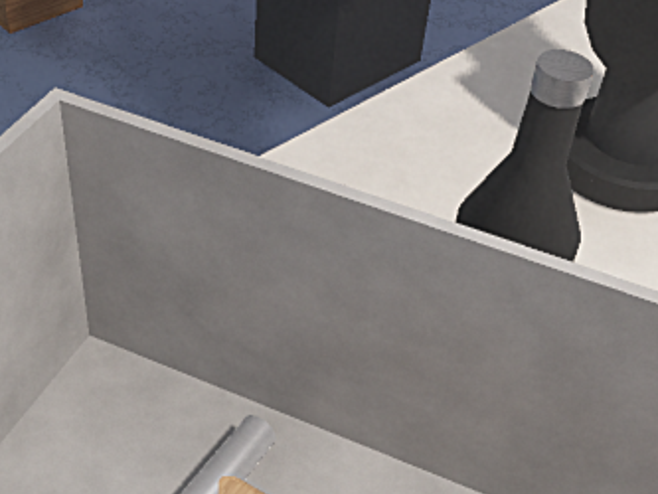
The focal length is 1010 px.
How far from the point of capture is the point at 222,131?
229.2 centimetres

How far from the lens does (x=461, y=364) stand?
618 millimetres

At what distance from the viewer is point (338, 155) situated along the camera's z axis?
953 mm

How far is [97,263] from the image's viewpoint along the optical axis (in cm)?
70.2

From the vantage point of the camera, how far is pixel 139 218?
654mm

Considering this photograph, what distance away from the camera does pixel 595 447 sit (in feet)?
2.023

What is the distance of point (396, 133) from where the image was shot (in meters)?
0.984

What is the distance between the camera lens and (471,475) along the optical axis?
0.683 metres

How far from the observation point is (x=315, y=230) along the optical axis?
1.956 ft
